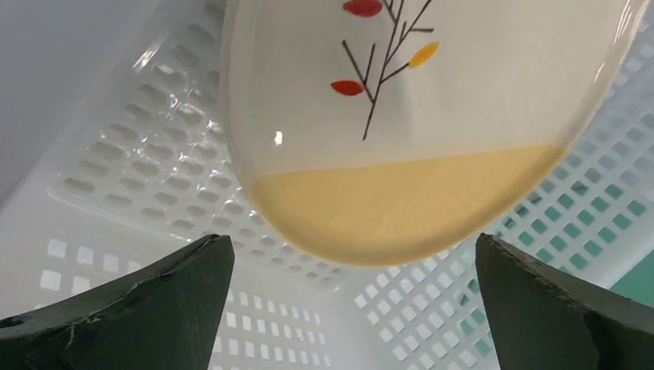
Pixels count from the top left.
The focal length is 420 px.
<question>I want to know how far the surface at 424,34 is from the camera. Use inches. Number only.</question>
<answer>7.0</answer>
<question>Compute the depth of the surface at 207,36 in camera coordinates. Use inches. Number only.</question>
<answer>6.0</answer>
<question>Depth to the surface at 578,265, please. Use inches. Number only.</question>
<answer>8.9</answer>
<question>What's the depth to the surface at 153,309 in inches? Number only.</question>
<answer>3.7</answer>
